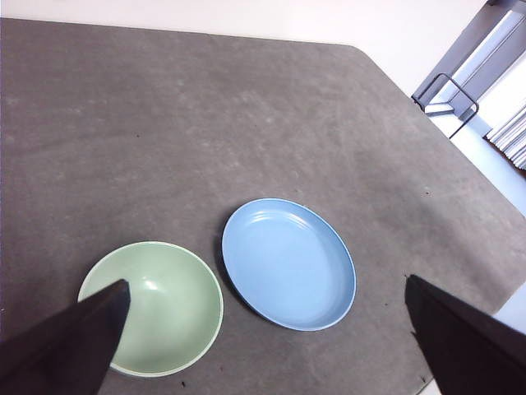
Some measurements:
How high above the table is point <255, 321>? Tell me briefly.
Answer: Measured up from the table, point <255, 321> is at 0.0 cm.
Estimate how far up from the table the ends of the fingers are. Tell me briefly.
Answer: To bring its tips level with the table, the hand must descend 30.9 cm.
